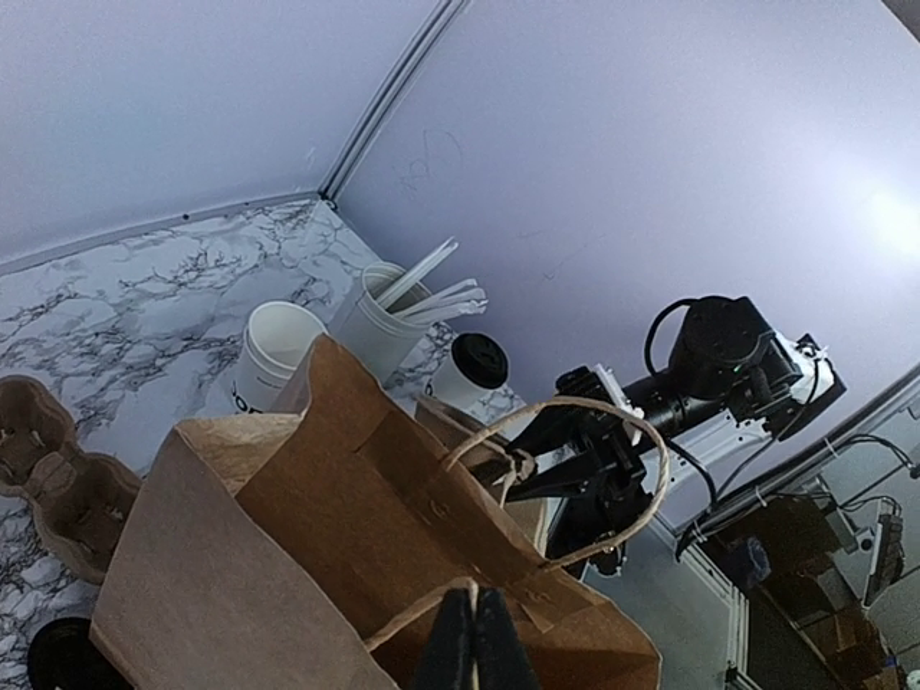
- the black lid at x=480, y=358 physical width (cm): 8.5
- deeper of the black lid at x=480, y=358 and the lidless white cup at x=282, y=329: black lid
